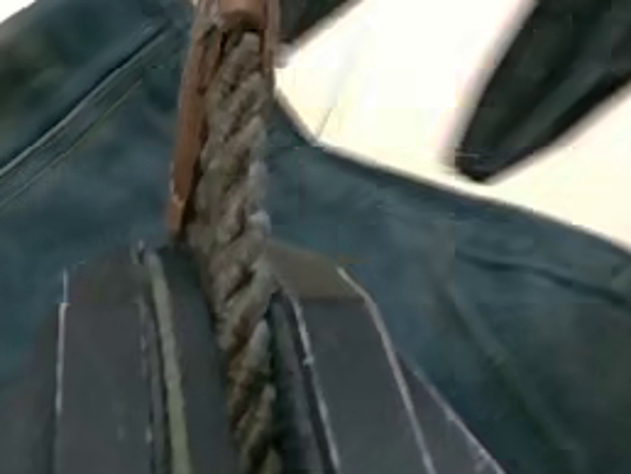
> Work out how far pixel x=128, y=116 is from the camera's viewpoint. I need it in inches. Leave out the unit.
12.2
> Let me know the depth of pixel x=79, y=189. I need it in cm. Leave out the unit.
29.5
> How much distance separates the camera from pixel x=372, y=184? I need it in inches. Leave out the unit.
13.6
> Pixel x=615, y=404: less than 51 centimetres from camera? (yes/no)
Yes
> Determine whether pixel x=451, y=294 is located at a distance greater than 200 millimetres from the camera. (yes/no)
Yes
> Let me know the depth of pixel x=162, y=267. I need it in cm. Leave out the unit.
7.7
